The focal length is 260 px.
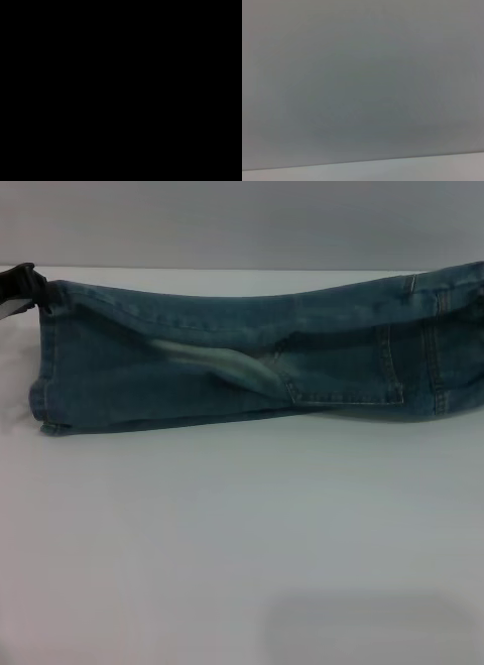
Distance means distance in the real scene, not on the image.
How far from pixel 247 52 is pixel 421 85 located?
237 mm

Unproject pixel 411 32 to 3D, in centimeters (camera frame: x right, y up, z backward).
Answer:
(5.1, 6.2, -27.5)

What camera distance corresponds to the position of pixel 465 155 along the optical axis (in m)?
0.355

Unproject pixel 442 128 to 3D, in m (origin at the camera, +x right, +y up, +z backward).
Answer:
(0.107, -0.052, -0.348)

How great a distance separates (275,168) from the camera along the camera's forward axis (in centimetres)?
54.0

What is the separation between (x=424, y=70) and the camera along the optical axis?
299 mm

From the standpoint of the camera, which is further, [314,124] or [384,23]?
[314,124]

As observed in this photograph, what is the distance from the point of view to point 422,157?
0.385 metres

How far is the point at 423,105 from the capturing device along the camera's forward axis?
33.2cm

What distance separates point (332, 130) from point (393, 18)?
0.214 metres

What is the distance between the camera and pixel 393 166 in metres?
0.397

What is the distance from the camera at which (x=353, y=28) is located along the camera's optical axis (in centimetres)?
28.9

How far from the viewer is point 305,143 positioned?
1.488 feet

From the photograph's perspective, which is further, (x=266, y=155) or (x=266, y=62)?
(x=266, y=155)

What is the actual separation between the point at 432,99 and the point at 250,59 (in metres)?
0.252

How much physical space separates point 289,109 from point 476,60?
27.7 cm

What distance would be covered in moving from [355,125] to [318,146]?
9.9 cm

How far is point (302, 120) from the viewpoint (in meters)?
0.416

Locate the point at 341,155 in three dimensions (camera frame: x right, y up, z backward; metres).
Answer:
(-0.037, -0.113, -0.448)

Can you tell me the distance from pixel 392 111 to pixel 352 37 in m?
0.119

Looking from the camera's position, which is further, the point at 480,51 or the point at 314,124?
the point at 314,124
